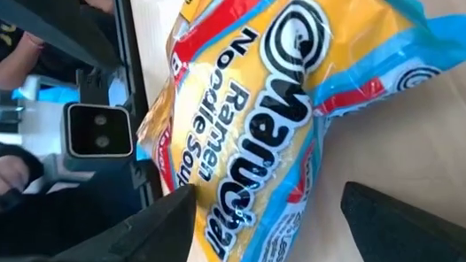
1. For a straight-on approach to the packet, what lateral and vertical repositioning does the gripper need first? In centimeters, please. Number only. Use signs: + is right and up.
[0.1, 5.2]
